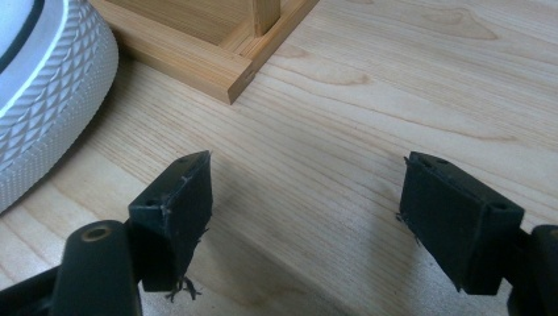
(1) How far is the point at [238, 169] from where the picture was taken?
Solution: I'd say 0.113 meters.
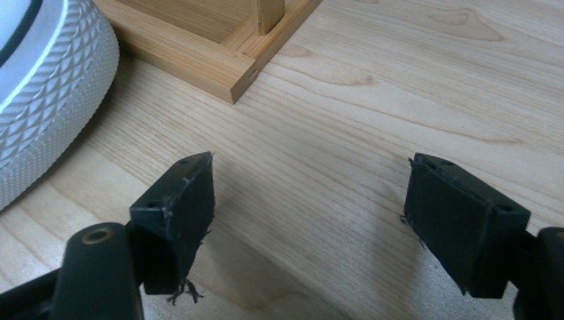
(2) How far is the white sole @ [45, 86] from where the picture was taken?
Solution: I'd say 0.094 meters.
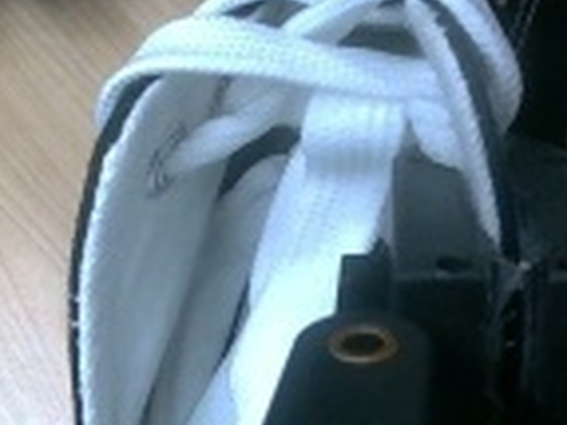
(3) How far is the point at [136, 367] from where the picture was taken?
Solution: I'd say 0.139 meters.
